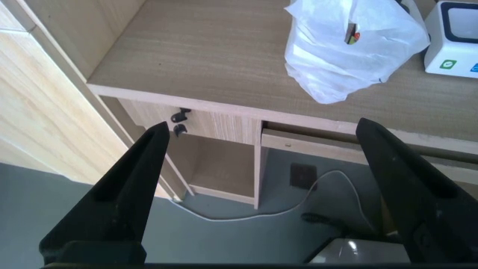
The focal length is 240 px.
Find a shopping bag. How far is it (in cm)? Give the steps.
Pixel: (351, 52)
Endpoints: (285, 52), (419, 52)
Size in the image = 419 - 285 = 134 px
Actual size: about 17.3 cm
Distance = focal length * actual size / size in the image = 240 * 17.3 / 134 = 31.0 cm
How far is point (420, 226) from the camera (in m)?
0.080
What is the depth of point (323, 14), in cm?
28.2
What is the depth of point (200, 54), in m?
0.421
